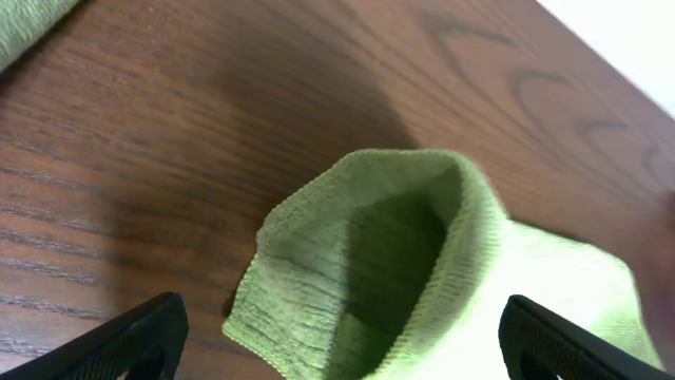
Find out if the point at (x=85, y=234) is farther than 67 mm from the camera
yes

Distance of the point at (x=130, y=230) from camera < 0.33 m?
yes

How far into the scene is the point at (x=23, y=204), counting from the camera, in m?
about 0.119 m

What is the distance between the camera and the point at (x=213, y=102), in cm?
about 15.6 cm

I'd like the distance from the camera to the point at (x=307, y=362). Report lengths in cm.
about 15.8 cm

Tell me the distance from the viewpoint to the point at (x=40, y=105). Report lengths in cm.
about 12.4 cm

